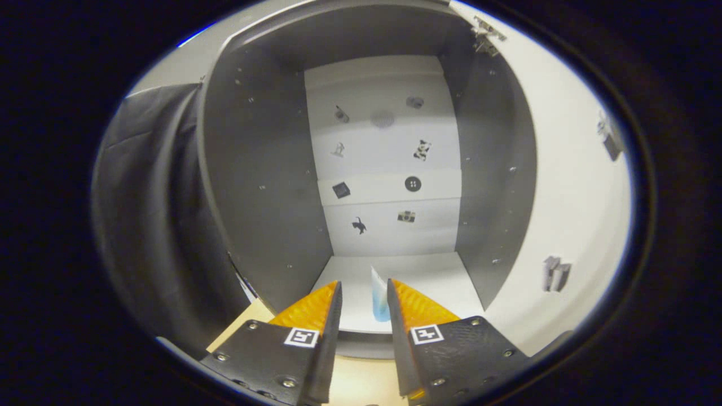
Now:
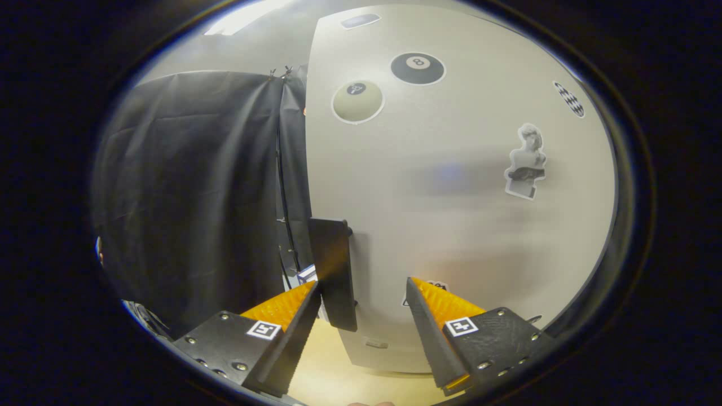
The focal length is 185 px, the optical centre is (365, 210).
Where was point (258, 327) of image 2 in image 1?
on the gripper
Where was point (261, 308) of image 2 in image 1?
on the gripper
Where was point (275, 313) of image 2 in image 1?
on the gripper
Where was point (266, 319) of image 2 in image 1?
on the gripper
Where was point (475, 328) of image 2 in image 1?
on the gripper
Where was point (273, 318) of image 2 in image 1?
on the gripper
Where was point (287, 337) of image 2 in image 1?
on the gripper
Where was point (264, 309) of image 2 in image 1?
on the gripper
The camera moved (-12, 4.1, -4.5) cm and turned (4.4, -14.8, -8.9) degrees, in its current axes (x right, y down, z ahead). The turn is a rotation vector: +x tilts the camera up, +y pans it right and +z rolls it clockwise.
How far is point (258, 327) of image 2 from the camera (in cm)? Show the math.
Same point in image 1: it moves with the camera, so can't triangulate
Estimated depth ≈ 6.1 cm
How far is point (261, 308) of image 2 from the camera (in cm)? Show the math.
Same point in image 1: it moves with the camera, so can't triangulate
Estimated depth ≈ 8.6 cm
